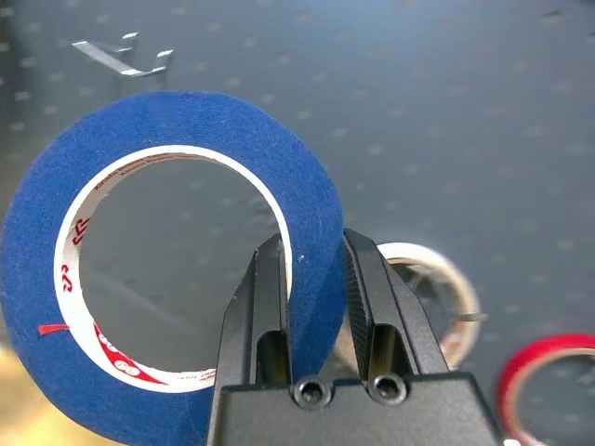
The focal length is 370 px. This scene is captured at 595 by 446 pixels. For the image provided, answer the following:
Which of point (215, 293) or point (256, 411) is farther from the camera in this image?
point (215, 293)

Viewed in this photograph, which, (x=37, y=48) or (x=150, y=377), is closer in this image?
(x=150, y=377)

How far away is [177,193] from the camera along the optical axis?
259mm

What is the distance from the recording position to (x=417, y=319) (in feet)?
0.281

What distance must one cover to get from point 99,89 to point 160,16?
0.064m

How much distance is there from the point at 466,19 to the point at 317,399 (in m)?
0.235

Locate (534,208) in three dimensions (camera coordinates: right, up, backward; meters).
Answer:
(0.152, 0.009, -0.229)

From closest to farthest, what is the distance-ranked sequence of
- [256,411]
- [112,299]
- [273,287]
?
[256,411]
[273,287]
[112,299]

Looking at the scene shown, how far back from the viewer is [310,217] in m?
0.118

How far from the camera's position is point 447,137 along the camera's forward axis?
0.228 meters

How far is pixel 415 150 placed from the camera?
23.1cm

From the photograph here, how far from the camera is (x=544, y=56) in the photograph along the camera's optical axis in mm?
213

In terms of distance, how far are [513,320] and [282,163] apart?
0.713ft

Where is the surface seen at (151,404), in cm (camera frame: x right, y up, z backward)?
(-4.4, -5.7, -11.3)

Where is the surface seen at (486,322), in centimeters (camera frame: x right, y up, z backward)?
(13.3, -6.9, -24.9)

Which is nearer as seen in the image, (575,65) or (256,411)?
(256,411)

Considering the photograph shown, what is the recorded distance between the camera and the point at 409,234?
0.241m

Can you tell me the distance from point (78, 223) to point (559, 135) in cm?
26.0

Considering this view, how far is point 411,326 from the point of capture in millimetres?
84

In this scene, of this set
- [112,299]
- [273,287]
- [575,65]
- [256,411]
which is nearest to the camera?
[256,411]

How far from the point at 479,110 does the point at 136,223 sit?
24.5 centimetres

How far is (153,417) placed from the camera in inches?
4.44
